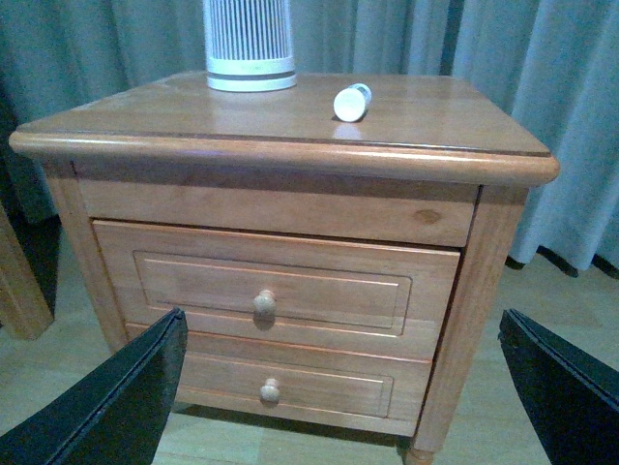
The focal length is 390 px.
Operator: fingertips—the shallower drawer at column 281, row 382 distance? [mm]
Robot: 433 mm.
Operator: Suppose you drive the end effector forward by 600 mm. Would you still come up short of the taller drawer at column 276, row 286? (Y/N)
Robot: N.
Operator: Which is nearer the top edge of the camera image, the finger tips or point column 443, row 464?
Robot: The finger tips.
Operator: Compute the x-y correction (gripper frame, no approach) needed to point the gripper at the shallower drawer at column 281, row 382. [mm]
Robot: 45 mm left, 342 mm down.
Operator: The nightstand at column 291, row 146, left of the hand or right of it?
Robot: Left.
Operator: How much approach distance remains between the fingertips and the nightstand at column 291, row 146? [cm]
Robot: 23.7 cm.
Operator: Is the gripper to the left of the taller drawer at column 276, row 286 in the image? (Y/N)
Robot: N.
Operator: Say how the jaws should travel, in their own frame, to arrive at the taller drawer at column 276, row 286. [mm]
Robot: 45 mm left, 183 mm down, 255 mm forward.
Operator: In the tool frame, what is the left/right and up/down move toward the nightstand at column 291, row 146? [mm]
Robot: 24 mm left, 25 mm down.
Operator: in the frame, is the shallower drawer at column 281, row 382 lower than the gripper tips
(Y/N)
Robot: Y.
